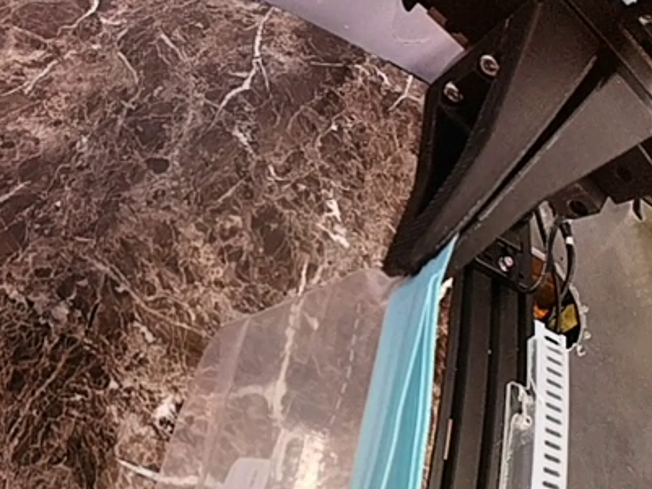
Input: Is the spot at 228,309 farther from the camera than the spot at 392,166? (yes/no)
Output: No
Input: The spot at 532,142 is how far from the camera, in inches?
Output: Somewhere near 5.0 inches.
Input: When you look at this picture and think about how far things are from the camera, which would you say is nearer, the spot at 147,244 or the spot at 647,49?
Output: Pretty sure it's the spot at 647,49.
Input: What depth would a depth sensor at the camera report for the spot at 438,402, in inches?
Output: Looks like 14.3 inches.
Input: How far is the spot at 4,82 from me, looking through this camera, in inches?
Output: Roughly 14.1 inches.
